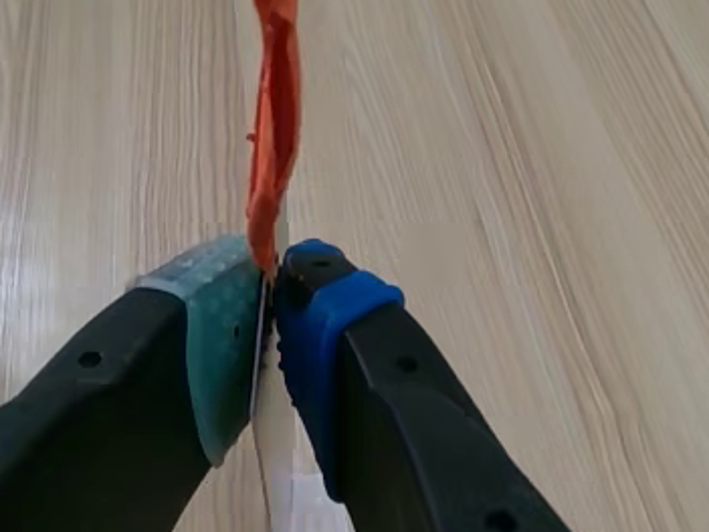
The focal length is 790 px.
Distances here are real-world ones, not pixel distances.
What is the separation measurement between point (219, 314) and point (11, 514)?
1.76 inches

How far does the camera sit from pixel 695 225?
0.506 m

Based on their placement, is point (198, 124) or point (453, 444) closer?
point (453, 444)

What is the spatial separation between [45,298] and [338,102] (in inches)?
9.51

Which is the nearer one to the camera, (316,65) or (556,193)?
(556,193)

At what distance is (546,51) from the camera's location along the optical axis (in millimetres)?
597

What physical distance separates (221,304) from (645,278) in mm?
424

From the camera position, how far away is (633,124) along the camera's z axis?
55.6 cm

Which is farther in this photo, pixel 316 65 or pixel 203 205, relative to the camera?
pixel 316 65

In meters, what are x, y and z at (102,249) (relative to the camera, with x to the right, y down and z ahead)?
(-0.160, -0.010, 0.499)

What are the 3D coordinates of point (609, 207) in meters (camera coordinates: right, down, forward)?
(0.165, -0.038, 0.515)

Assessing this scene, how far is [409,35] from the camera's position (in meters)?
0.609

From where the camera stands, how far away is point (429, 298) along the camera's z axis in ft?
1.567

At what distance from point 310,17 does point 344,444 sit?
1.857ft

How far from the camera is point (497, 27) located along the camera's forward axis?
0.613 meters

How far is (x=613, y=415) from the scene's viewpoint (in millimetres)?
434

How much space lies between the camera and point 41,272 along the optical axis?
1.607ft

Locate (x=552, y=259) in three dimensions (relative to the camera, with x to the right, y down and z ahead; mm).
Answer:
(123, -4, 492)

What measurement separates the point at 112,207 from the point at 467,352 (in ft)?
0.816

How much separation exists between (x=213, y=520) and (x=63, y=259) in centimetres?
19.6

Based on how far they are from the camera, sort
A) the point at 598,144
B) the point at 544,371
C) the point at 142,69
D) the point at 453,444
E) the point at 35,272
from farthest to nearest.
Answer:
the point at 142,69
the point at 598,144
the point at 35,272
the point at 544,371
the point at 453,444

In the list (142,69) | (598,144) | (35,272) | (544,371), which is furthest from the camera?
(142,69)

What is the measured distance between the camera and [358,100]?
1.869 feet
